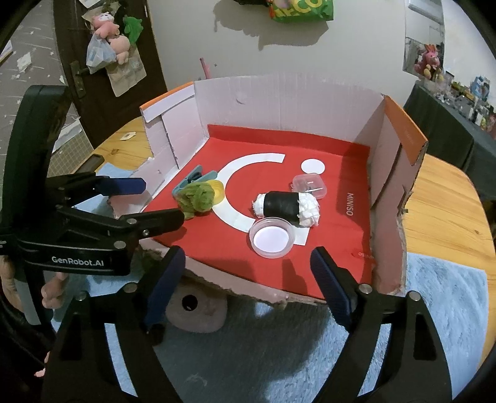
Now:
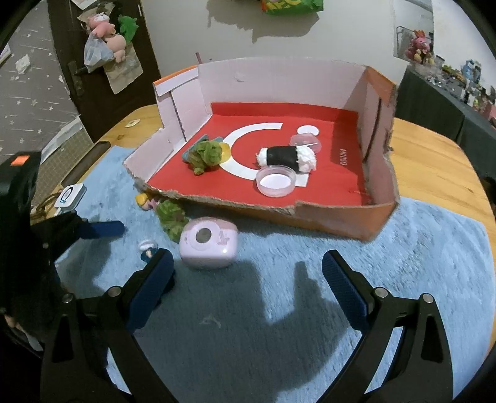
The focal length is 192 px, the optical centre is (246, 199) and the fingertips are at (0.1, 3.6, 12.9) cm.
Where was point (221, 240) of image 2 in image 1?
[207, 310]
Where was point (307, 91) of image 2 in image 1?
[316, 119]
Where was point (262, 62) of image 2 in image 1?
[266, 83]
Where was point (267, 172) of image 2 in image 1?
[262, 224]
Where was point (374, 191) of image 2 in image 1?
[380, 258]
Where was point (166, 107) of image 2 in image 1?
[156, 133]
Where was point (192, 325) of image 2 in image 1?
[178, 380]
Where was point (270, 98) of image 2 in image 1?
[273, 124]
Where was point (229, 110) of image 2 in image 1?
[227, 134]
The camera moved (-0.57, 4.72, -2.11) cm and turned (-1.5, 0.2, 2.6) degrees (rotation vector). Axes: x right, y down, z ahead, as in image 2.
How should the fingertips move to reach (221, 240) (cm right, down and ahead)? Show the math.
In image 1: (207, 310)
Lens distortion: too large to triangulate
Depth by eye ≈ 14.2 cm
Right of the camera = (x - centre x) · depth / focal length = (221 - 246) · 14.2 / 192 = -1.8 cm
Down from the camera = (y - centre y) · depth / focal length = (240 - 199) · 14.2 / 192 = 3.0 cm
Offset = (right, down, depth) - fingertips = (-1.8, 3.0, 14.2) - (0.1, 3.6, 12.9) = (-1.9, -0.6, 1.3) cm
Between the fingers? maybe
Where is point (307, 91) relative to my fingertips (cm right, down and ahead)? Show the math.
In image 1: (316, 119)
Lens distortion: too large to triangulate
Depth by eye ≈ 24.1 cm
Right of the camera ≈ 9.0 cm
Down from the camera ≈ -15.9 cm
Offset = (right, down, depth) - fingertips = (9.0, -15.9, 24.1) - (0.1, 3.6, 12.9) = (8.9, -19.5, 11.2) cm
Between the fingers? no
